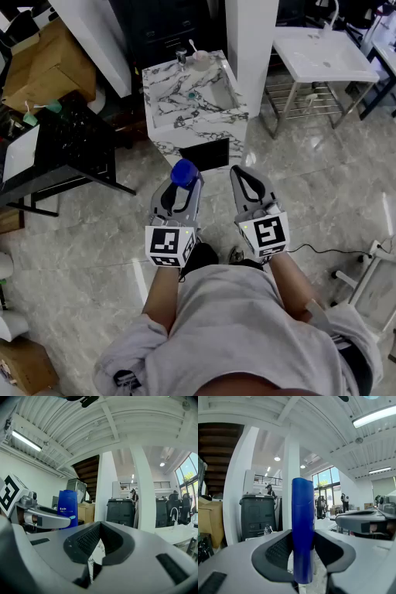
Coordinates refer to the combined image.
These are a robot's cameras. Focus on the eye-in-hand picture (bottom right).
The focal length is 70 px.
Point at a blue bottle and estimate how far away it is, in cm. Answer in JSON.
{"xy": [303, 531], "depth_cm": 8.4}
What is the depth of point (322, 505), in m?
2.451
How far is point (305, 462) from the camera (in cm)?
597.1
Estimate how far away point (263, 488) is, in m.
5.015
